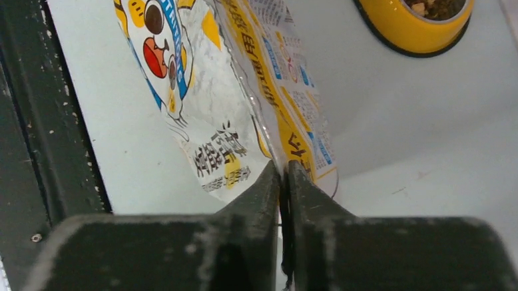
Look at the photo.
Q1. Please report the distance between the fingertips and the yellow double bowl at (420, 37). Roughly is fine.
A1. The gap is 402 millimeters.

